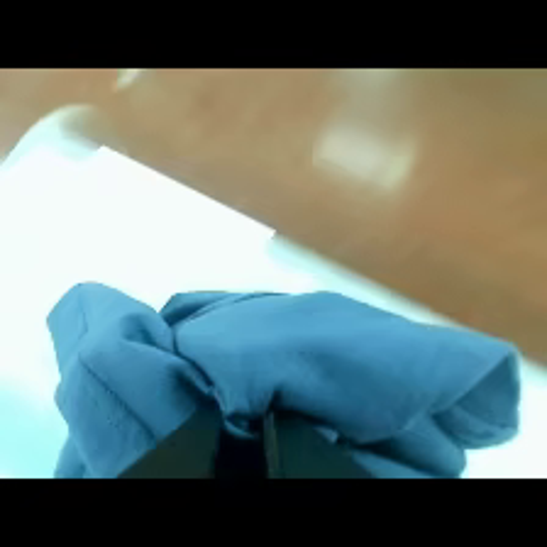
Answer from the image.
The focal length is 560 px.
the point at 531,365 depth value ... 60.7cm
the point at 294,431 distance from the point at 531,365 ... 53.8cm
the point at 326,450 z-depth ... 14.7cm
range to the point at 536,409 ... 58.1cm
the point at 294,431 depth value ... 16.2cm
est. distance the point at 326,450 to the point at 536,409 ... 52.4cm
